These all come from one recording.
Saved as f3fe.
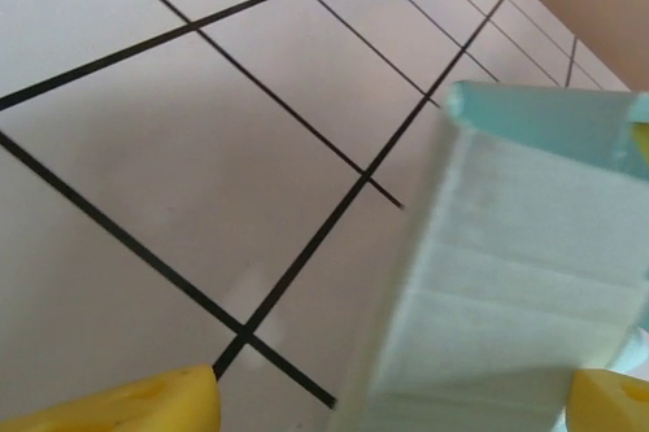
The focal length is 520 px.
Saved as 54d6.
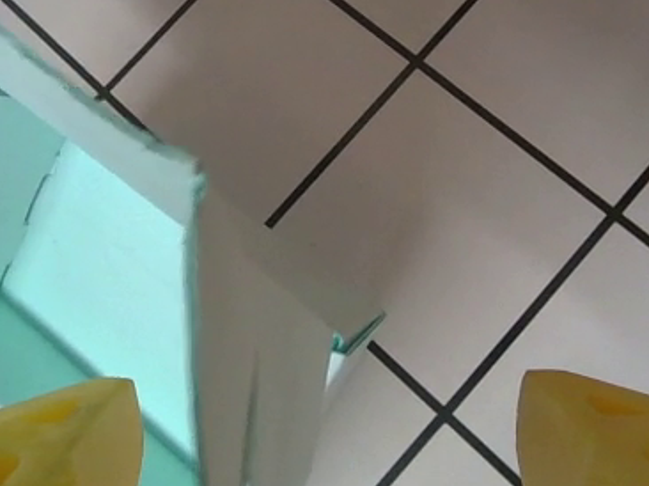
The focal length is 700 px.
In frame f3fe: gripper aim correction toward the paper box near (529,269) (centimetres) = right by 2, up by 3
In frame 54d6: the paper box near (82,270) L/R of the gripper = left
